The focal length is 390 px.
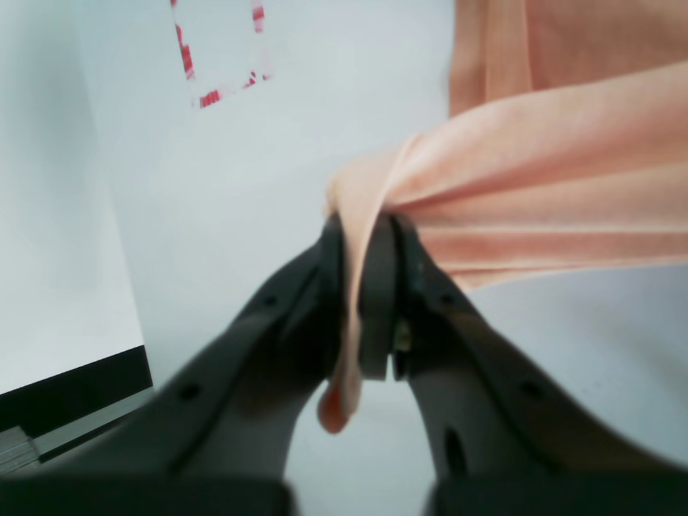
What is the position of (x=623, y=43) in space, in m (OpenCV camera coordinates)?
(0.103, -0.079, 0.137)

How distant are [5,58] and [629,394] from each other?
0.60 meters

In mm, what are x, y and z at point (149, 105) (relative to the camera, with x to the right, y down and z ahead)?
(-163, -128, 337)

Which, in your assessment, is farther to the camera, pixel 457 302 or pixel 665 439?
pixel 665 439

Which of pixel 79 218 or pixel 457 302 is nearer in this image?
pixel 457 302

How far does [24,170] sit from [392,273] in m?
0.51

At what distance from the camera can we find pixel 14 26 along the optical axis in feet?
1.38

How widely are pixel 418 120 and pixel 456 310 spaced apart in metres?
0.15

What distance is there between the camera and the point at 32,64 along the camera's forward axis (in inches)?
17.04

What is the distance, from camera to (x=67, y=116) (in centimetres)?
46.1

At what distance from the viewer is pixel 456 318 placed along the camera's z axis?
78 mm

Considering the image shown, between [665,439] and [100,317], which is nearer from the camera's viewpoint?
[665,439]

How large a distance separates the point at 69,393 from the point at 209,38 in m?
0.94

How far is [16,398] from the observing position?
2.805 ft

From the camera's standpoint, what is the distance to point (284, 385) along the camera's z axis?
84mm

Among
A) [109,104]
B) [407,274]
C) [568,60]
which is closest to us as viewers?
[407,274]

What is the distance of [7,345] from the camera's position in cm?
44.3

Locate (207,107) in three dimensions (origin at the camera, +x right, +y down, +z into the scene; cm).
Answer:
(-10.1, -11.3, 29.8)

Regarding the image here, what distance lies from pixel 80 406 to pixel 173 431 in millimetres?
1071

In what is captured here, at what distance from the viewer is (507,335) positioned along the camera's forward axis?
19.1 centimetres

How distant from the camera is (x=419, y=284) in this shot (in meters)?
0.09

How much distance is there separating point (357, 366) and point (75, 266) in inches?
19.87

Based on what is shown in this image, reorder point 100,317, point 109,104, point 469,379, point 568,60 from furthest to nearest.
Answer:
point 100,317 > point 109,104 > point 568,60 > point 469,379
